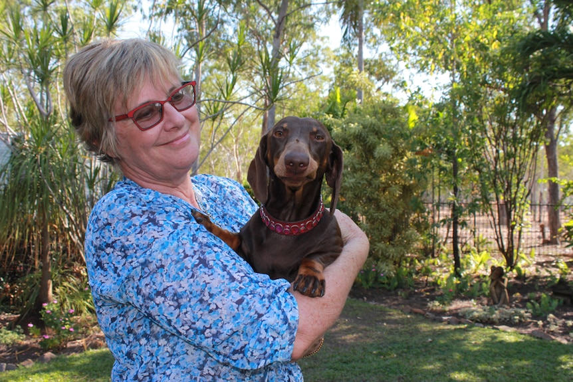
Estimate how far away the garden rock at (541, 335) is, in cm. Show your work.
Endpoints: (529, 333), (553, 339)
Real size: about 25.2 cm
Apparent size = sqrt((553 - 529)^2 + (339 - 333)^2) = 25 px
Focal length: about 490 px
Depth = focal length * real size / apparent size = 490 * 25.2 / 25 = 493.9 cm
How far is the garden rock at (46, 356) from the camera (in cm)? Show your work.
Endpoints: (40, 361), (53, 353)
Real size: about 14.4 cm
Apparent size = sqrt((53 - 40)^2 + (361 - 353)^2) = 15 px
Depth = focal length * real size / apparent size = 490 * 14.4 / 15 = 470.4 cm
